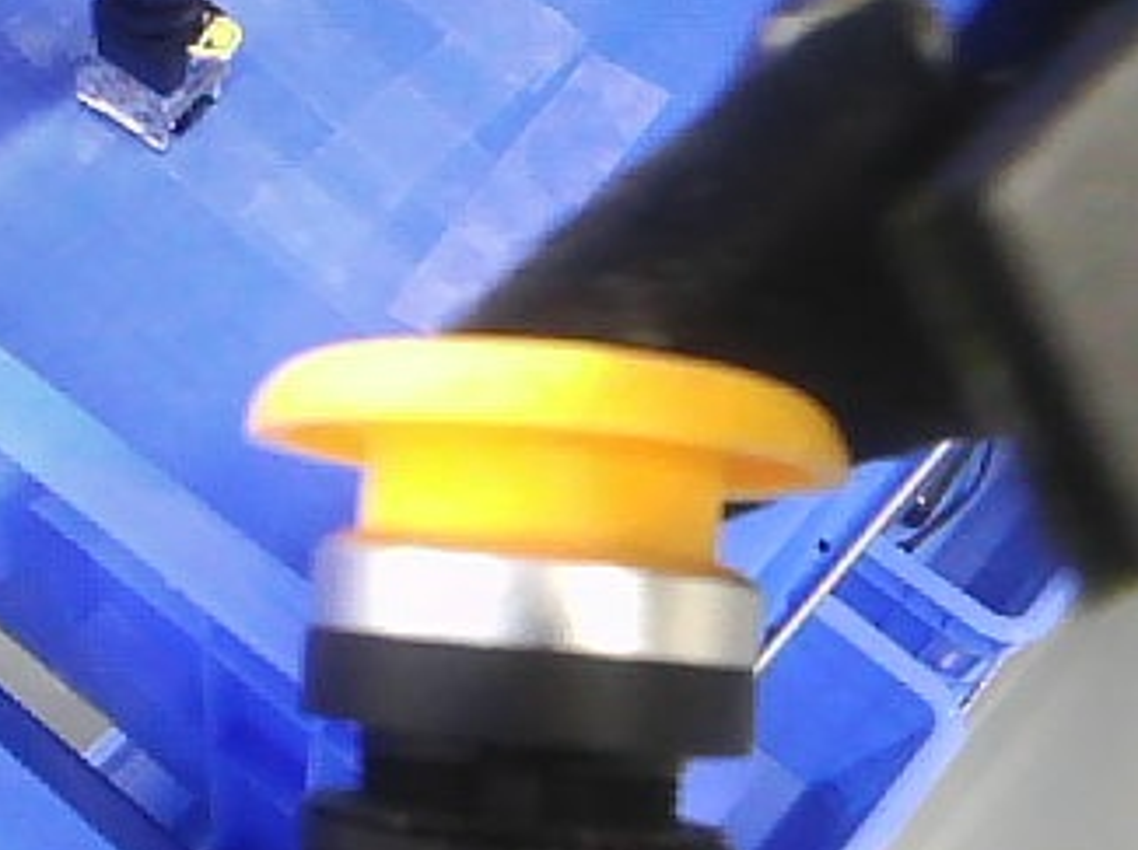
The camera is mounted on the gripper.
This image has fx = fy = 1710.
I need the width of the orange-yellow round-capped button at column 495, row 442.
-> 13 millimeters
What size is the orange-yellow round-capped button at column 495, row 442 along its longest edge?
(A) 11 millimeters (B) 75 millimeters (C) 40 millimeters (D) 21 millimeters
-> C
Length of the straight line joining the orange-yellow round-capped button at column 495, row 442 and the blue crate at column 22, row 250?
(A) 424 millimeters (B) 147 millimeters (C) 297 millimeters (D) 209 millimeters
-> A
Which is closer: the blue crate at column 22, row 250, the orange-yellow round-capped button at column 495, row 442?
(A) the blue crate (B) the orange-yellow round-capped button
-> B
